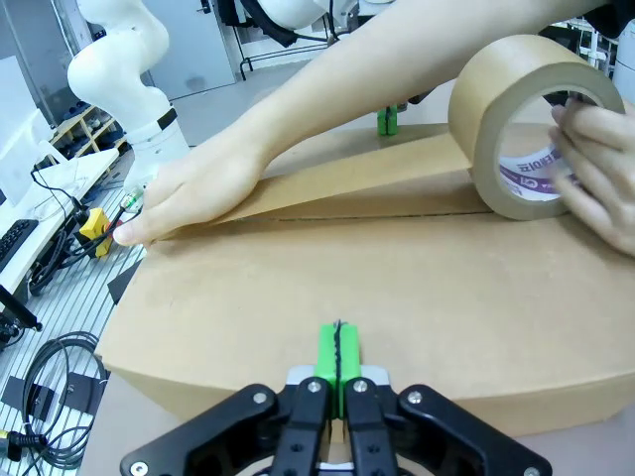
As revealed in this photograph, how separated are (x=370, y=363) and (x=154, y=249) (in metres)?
0.185

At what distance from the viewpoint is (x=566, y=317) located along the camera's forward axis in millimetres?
154

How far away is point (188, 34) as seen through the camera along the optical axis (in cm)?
306.0

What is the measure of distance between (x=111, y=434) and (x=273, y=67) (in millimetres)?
4071

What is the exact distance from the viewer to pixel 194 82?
136.66 inches

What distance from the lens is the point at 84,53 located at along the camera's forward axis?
430 millimetres

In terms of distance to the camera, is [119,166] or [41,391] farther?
[119,166]

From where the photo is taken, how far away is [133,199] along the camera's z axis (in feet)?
2.230

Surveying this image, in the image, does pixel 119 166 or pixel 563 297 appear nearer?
pixel 563 297

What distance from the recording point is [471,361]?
0.153m

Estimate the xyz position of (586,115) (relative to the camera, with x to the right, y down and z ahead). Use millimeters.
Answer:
(149, -73, 147)

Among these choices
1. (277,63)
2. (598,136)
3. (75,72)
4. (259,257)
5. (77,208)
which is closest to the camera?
(598,136)

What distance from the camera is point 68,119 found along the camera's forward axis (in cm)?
232.4

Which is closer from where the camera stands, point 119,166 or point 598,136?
point 598,136

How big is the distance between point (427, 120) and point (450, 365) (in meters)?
0.458

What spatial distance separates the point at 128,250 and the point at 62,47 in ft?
11.120

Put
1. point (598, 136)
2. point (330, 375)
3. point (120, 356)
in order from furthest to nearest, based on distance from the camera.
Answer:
1. point (120, 356)
2. point (598, 136)
3. point (330, 375)

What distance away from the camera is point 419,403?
9.7 centimetres

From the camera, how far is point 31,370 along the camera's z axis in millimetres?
450

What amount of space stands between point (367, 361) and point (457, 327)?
0.162 ft

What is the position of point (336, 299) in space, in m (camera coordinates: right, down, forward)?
(0.010, 0.029, 0.195)

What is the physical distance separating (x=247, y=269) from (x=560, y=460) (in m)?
0.261

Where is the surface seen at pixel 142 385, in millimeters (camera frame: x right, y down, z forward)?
(-111, 87, 194)
